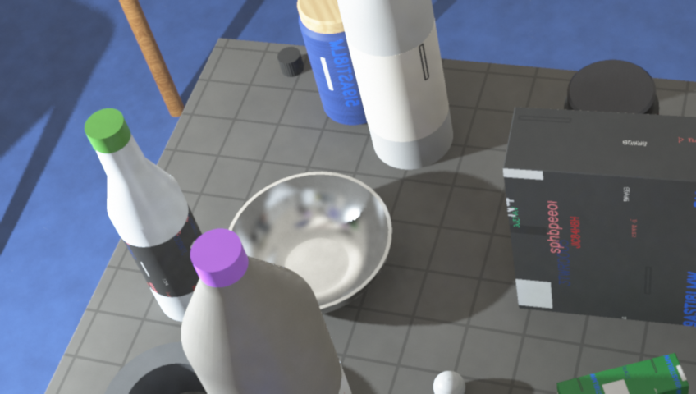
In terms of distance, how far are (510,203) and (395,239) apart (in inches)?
7.83

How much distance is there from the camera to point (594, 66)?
2.977ft

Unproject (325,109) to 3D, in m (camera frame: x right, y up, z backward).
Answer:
(-0.022, 0.085, -1.113)

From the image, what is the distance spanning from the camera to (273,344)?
0.680 meters

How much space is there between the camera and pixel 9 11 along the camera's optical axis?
7.450ft

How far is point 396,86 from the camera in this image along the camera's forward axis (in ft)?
3.206

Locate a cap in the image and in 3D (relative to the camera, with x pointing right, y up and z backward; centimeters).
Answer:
(290, 61), at (-5.7, 13.5, -115.2)

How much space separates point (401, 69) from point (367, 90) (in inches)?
1.92

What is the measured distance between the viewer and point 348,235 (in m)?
1.026

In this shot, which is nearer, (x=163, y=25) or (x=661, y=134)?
(x=661, y=134)

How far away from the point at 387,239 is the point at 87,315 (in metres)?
0.284

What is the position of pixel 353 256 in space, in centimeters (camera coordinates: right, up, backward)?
(0.5, -5.2, -101.2)

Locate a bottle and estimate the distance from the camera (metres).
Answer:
(147, 213), 0.892 metres

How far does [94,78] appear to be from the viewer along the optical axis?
210.9cm

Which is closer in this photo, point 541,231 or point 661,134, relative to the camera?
point 661,134

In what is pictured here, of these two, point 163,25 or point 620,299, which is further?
point 163,25

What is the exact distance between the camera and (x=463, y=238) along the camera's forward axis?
100.8 centimetres

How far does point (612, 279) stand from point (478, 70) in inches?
12.35

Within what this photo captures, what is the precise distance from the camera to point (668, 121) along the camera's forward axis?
0.807 metres
